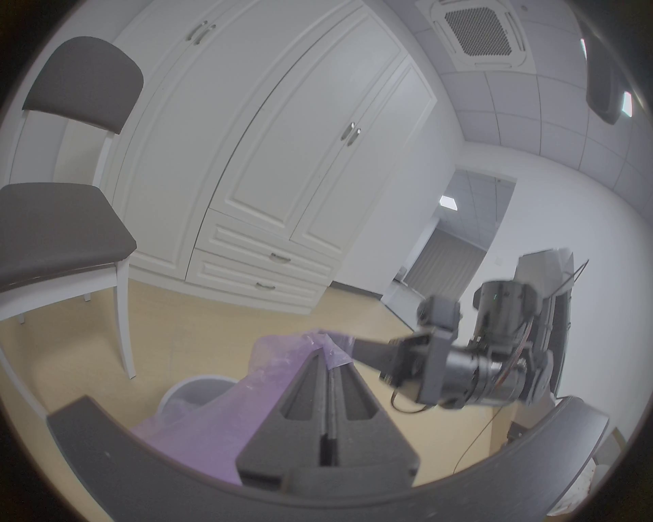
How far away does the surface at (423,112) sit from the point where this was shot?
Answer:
837 millimetres
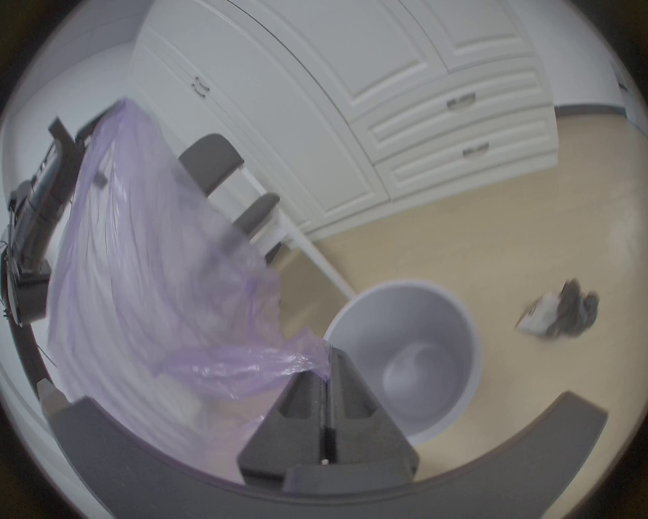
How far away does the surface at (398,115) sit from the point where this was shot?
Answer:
461 millimetres
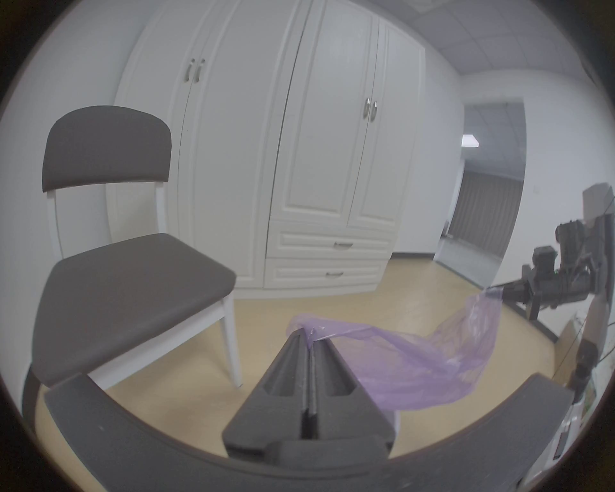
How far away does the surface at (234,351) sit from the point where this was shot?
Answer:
358 millimetres
